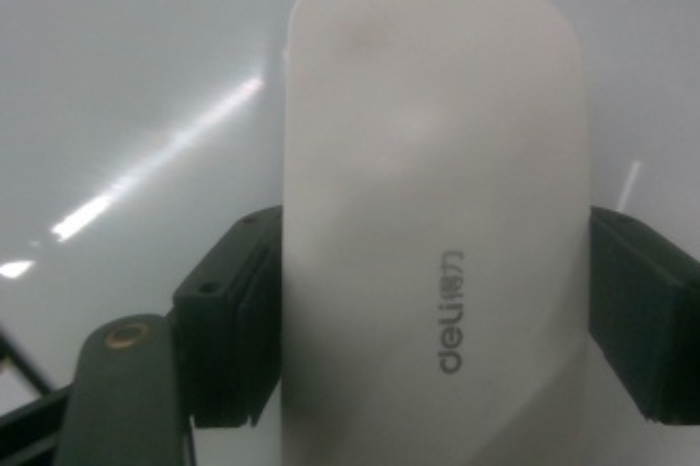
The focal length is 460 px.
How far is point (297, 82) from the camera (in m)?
0.090
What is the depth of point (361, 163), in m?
0.089
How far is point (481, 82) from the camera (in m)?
0.094
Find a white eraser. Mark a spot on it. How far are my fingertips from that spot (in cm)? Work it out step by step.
Where the fingertips would meet: pixel (430, 236), depth: about 11.2 cm
White eraser: pixel (436, 263), depth: about 8.9 cm
Ahead = object depth - fingertip depth = 8.9 - 11.2 = -2.3 cm
Right of the fingertips: about -0.1 cm
Down from the fingertips: about 0.4 cm
Total distance = sqrt(ahead^2 + right^2 + down^2) = sqrt((-2.3)^2 + (-0.1)^2 + 0.4^2) = 2.3 cm
